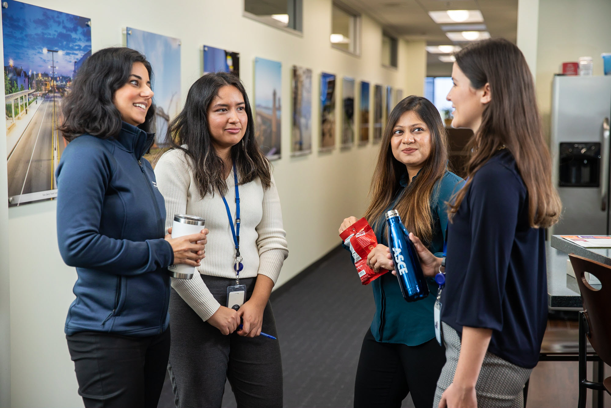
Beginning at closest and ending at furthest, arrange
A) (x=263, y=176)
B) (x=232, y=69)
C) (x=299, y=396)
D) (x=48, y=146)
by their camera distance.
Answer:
(x=263, y=176), (x=48, y=146), (x=299, y=396), (x=232, y=69)

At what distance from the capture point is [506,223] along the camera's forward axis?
1.05 meters

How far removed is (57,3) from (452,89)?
1.89 metres

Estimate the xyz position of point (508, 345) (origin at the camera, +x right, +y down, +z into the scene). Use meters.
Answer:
(0.42, 0.29, 1.13)

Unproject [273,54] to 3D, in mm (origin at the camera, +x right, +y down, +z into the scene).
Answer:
(-278, -1284, 4672)

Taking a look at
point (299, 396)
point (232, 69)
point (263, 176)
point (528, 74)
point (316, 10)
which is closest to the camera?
point (528, 74)

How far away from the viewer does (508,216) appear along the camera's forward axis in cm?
105

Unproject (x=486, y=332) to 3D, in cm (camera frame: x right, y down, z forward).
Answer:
(36, 26, 109)

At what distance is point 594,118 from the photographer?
4.55 metres

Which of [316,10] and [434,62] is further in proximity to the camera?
[434,62]

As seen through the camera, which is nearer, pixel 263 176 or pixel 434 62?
pixel 263 176

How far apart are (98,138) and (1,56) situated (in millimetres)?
789

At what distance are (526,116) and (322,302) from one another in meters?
3.90

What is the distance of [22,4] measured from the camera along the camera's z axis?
83.9 inches

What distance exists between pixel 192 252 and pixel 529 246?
82 cm

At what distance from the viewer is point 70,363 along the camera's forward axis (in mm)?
2520

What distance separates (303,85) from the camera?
5355mm

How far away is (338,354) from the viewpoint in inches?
140

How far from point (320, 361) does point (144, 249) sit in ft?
7.62

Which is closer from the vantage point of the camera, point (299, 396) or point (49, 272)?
point (49, 272)

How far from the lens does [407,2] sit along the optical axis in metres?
6.61

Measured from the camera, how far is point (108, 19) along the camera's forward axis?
2688mm

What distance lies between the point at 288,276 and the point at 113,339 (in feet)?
12.5
